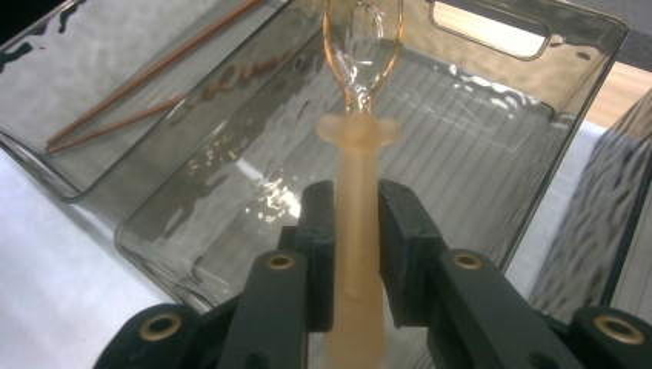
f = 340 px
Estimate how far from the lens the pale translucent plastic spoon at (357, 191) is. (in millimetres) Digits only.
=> 86
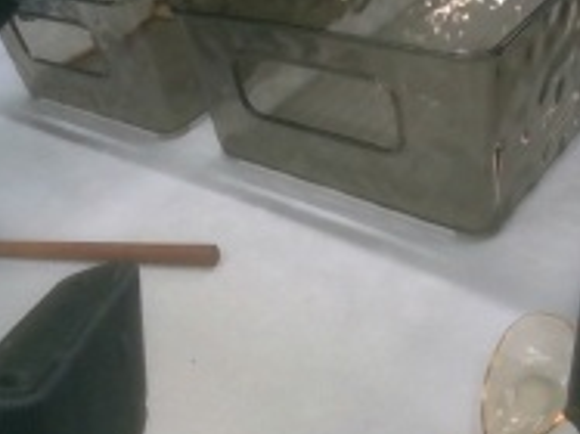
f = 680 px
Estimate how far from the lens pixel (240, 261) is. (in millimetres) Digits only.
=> 277
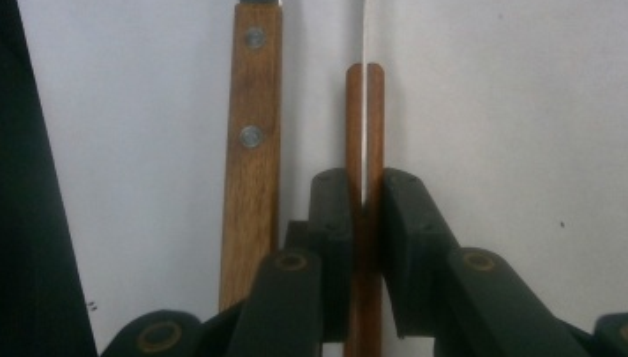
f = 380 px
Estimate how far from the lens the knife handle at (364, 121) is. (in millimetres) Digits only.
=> 93
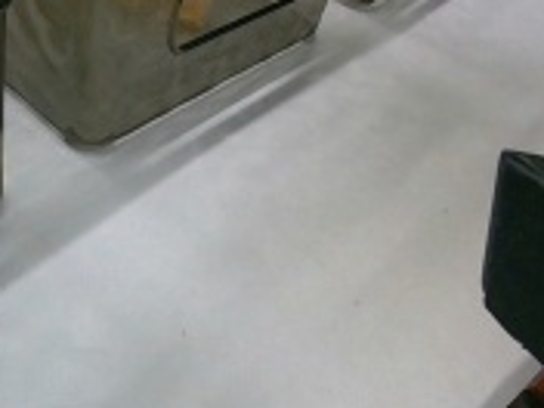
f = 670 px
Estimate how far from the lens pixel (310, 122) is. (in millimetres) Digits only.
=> 278
